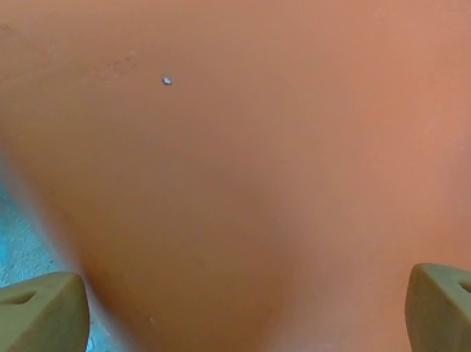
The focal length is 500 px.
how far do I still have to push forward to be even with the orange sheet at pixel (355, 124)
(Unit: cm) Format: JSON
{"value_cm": 4.2}

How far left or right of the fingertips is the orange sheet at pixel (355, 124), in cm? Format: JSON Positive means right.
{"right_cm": 2.8}

